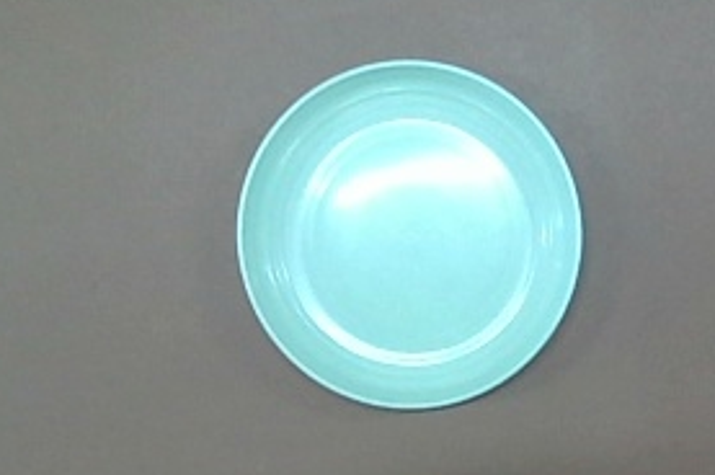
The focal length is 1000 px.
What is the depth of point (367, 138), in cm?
57.8
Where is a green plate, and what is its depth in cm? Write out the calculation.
Position in the image: (409, 233)
Edge pixels: (410, 63), (410, 409)
Size in pixels = 409 - 63 = 346 px
Real size ≈ 19.6 cm
Distance from the camera = focal length × real size / size in pixels = 1000 × 19.6 / 346 = 56.6 cm
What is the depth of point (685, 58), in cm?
57.8
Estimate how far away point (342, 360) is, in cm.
58.9
